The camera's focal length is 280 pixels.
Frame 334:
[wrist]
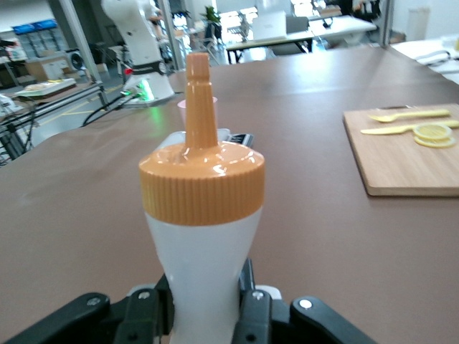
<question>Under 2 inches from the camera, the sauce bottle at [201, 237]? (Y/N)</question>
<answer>N.</answer>
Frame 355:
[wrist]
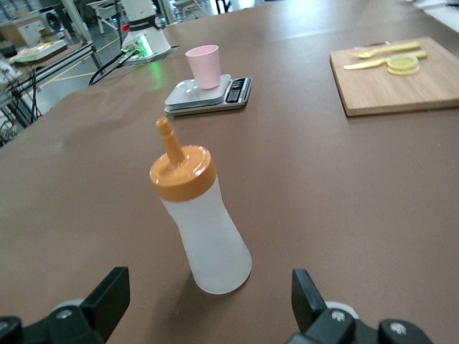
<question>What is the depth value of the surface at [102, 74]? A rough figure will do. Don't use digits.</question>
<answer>Forty-five inches.</answer>
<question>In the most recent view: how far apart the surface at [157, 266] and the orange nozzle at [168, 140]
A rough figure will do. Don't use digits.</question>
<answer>Eight inches.</answer>
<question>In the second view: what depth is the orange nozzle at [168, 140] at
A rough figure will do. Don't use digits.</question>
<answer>Eight inches.</answer>
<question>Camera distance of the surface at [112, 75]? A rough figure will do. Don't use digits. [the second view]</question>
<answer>Forty-three inches.</answer>
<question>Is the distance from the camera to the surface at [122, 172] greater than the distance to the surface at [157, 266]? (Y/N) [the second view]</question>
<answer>Y.</answer>
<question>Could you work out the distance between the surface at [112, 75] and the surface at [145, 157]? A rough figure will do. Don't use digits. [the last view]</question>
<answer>Twenty-eight inches.</answer>
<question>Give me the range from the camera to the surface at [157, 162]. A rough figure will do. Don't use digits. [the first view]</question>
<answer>Four inches.</answer>
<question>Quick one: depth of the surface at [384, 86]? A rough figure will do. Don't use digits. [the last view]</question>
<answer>Twenty-two inches.</answer>
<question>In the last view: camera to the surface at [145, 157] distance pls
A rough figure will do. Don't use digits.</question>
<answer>Twenty-two inches.</answer>
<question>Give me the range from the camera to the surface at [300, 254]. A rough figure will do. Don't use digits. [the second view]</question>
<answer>Thirteen inches.</answer>
